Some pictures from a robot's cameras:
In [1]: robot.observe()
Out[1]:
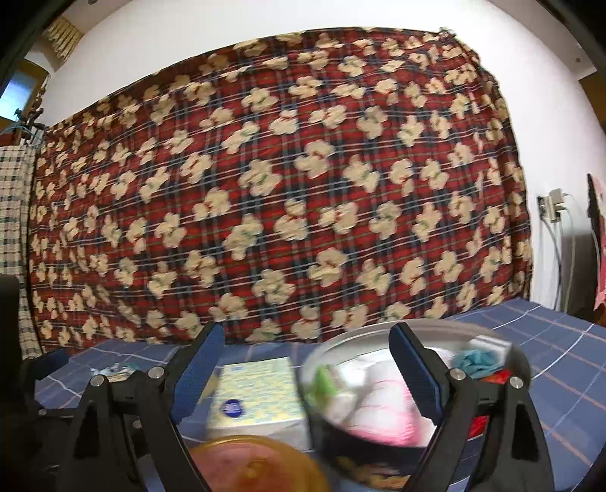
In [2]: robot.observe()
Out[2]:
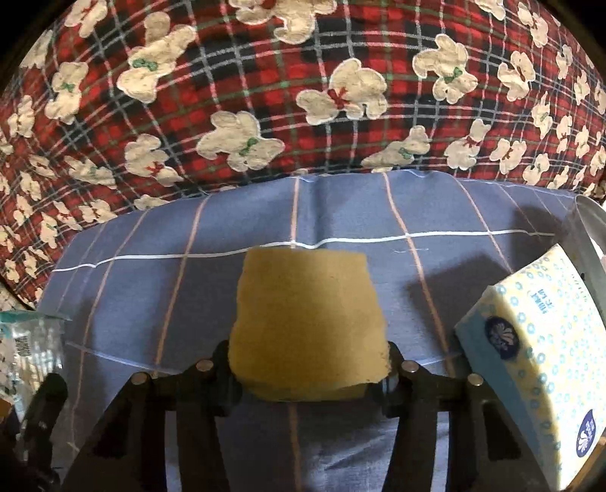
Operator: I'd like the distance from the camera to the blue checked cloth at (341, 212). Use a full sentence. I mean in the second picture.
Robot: From the lens, the blue checked cloth at (341, 212) is about 18.8 centimetres away.
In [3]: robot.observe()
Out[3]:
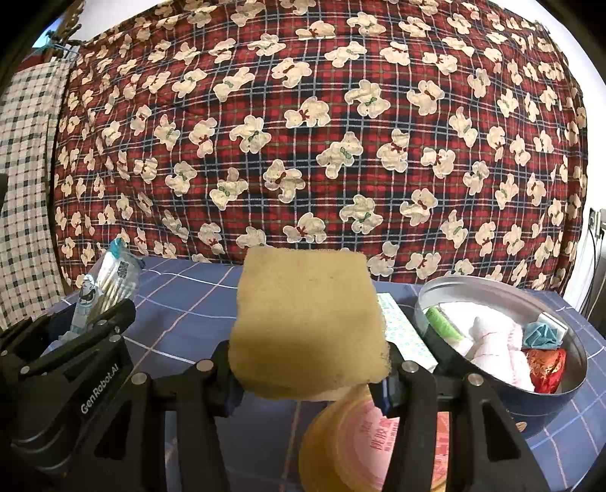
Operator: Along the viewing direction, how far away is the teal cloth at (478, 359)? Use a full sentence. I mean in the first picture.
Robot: The z-distance from the camera to the teal cloth at (478, 359) is 20.0 centimetres.
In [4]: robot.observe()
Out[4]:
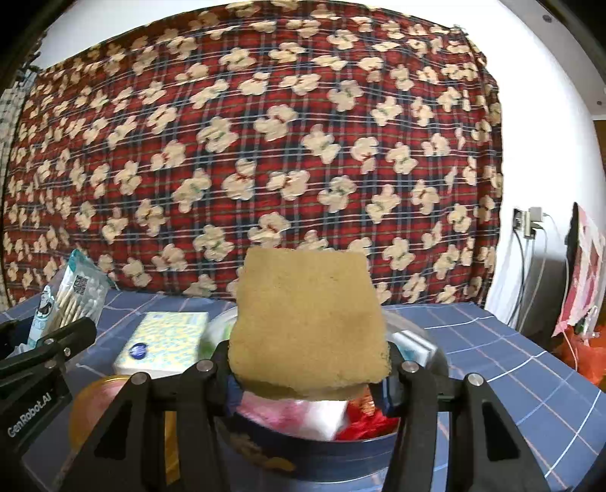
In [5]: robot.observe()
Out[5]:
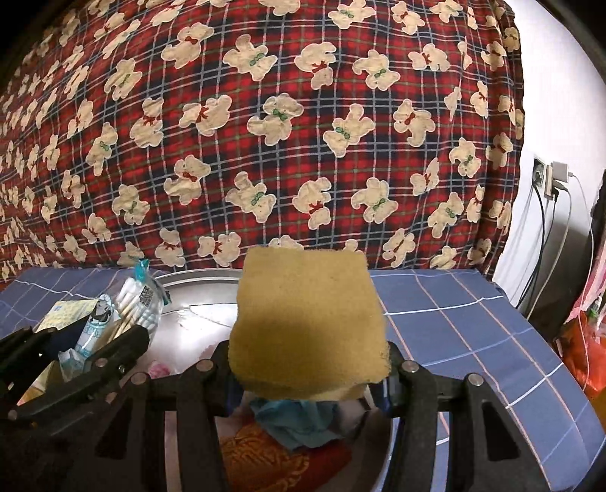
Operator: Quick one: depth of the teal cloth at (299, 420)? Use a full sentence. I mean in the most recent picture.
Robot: The distance from the camera to the teal cloth at (299, 420) is 11.7 centimetres.
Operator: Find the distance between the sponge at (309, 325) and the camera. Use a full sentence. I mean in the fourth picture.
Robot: By my estimate, the sponge at (309, 325) is 8.0 centimetres from the camera.
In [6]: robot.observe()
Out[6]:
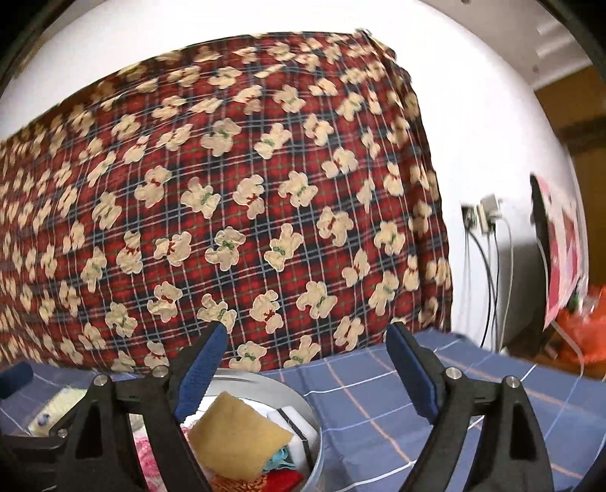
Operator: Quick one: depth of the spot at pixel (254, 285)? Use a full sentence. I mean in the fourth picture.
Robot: From where the picture was taken, the spot at pixel (254, 285) is about 9.0 centimetres away.
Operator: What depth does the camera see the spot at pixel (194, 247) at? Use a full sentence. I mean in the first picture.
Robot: The range from the camera to the spot at pixel (194, 247) is 41.6 centimetres.
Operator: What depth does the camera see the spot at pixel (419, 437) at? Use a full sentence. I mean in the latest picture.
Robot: The picture puts the spot at pixel (419, 437) at a depth of 17.5 centimetres.
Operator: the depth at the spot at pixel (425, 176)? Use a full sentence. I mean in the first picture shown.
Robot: The spot at pixel (425, 176) has a depth from the camera of 44.4 centimetres.
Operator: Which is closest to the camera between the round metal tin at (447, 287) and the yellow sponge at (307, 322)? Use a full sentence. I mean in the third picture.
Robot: Between the yellow sponge at (307, 322) and the round metal tin at (447, 287), the nearer to the camera turns out to be the yellow sponge.
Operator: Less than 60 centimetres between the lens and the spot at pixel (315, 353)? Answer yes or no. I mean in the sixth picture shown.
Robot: Yes.
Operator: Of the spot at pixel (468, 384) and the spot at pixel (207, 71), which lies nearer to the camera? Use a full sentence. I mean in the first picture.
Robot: Measured from the camera, the closer of the spot at pixel (468, 384) and the spot at pixel (207, 71) is the spot at pixel (468, 384).
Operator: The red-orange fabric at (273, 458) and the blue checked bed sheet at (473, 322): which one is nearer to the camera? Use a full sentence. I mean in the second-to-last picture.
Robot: Comparing the red-orange fabric at (273, 458) with the blue checked bed sheet at (473, 322), the nearer to the camera is the red-orange fabric.
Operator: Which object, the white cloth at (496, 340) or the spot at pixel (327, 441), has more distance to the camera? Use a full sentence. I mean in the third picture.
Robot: For the white cloth at (496, 340) versus the spot at pixel (327, 441), the deeper object is the white cloth at (496, 340).
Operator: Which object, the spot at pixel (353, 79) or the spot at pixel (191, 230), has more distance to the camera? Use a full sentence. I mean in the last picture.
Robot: Comparing the spot at pixel (353, 79) with the spot at pixel (191, 230), the object at greater depth is the spot at pixel (353, 79).
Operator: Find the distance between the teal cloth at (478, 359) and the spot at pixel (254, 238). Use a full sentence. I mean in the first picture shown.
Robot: In the real scene, the teal cloth at (478, 359) and the spot at pixel (254, 238) are separated by 40.4 centimetres, point to point.
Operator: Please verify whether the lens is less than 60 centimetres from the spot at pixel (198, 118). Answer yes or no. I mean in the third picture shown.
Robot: Yes.
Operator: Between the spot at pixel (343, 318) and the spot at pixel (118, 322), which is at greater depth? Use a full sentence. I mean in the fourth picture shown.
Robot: As for the spot at pixel (343, 318) and the spot at pixel (118, 322), the farther away is the spot at pixel (118, 322).
